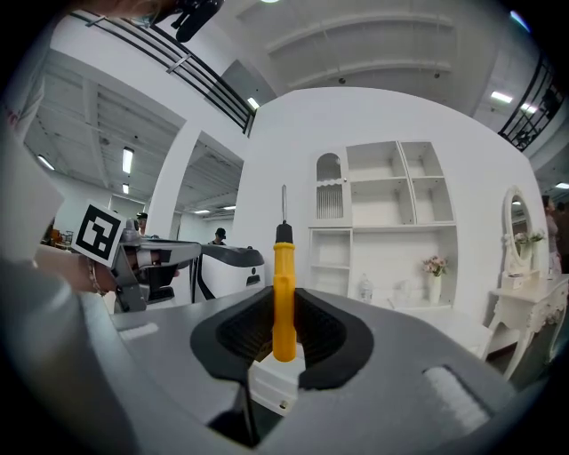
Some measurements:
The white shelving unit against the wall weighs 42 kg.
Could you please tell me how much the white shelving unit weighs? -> 42 kg
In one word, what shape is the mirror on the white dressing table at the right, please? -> Oval
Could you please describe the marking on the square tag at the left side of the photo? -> It has a black and white blocky pattern, like a fiducial marker.
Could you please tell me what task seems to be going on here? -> Gripping a yellow-handled tool
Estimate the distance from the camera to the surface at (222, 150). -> About 5.2 ft.
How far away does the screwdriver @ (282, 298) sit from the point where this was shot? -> About 0.3 ft.
